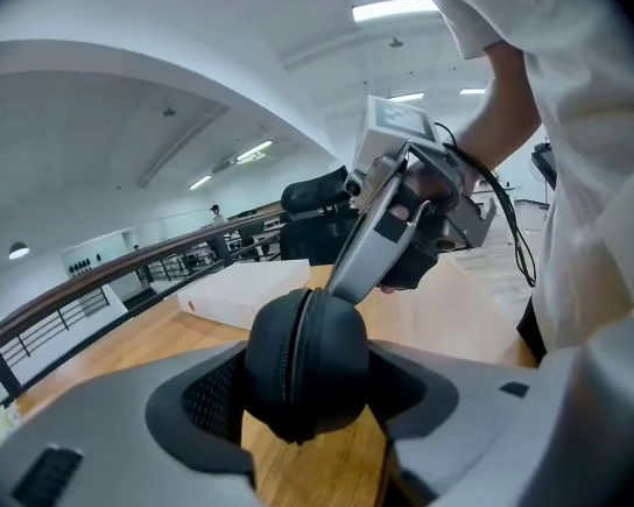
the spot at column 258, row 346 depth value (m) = 0.086
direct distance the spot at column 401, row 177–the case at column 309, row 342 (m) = 0.127
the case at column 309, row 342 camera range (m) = 0.081
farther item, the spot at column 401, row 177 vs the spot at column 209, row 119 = spot at column 209, row 119
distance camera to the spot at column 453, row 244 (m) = 0.138
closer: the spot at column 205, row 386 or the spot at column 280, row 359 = spot at column 205, row 386
